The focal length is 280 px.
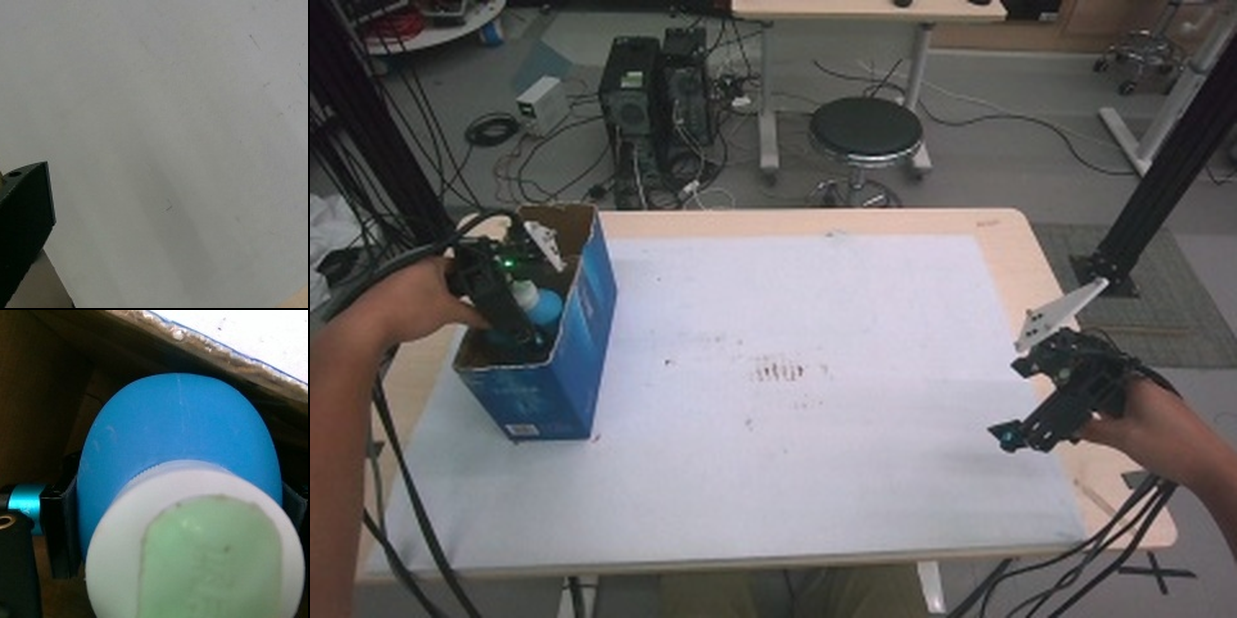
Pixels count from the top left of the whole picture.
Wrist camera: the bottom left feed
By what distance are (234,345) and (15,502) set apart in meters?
0.20

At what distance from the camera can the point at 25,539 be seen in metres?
0.07

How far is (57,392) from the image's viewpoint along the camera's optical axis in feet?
0.53

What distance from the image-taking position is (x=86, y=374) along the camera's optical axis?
20.0 cm

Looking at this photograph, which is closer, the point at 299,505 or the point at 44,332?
the point at 299,505

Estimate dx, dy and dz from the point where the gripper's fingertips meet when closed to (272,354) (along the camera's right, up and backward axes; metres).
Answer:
(0.086, 0.093, -0.105)

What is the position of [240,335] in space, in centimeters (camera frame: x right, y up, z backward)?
(6.7, 10.0, -21.8)

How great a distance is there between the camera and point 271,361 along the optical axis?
0.719ft

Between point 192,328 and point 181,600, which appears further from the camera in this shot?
point 192,328

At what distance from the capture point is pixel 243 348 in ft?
0.72

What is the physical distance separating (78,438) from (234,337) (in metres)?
0.15

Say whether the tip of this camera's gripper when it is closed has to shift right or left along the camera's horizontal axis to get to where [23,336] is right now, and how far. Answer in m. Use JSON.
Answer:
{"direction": "left", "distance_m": 0.058}

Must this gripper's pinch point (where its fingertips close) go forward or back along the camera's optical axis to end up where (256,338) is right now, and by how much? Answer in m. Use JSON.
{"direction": "forward", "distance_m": 0.104}

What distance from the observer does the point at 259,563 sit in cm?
5.8

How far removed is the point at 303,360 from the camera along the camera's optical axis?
21.8 cm

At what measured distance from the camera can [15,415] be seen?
129 mm

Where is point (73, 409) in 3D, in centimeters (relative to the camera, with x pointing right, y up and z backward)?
(-5.9, 4.0, -20.4)

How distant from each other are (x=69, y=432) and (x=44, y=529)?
0.475 ft

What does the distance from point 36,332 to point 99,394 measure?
10.4cm

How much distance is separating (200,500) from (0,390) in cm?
9.6

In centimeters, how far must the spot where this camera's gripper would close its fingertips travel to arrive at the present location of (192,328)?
15.7

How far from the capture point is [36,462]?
0.17 m

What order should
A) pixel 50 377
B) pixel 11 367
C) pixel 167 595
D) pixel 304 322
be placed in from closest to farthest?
pixel 167 595
pixel 11 367
pixel 50 377
pixel 304 322

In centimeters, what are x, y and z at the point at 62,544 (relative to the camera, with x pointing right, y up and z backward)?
(-2.7, -2.4, -8.2)

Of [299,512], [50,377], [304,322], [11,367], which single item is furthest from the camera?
[304,322]

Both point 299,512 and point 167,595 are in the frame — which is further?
point 299,512

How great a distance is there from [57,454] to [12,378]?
98mm
